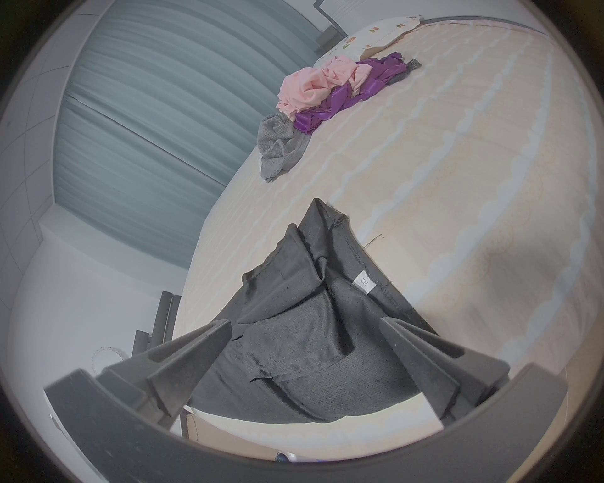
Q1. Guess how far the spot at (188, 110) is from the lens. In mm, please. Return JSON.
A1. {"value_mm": 998}

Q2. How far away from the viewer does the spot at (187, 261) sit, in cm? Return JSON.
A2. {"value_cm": 223.0}

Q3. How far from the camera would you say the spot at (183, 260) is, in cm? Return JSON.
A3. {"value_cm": 221.0}

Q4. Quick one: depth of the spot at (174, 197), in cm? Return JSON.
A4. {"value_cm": 151.4}

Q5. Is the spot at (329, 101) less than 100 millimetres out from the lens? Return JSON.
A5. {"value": false}

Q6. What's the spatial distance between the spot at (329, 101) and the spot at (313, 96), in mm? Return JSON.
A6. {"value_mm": 46}

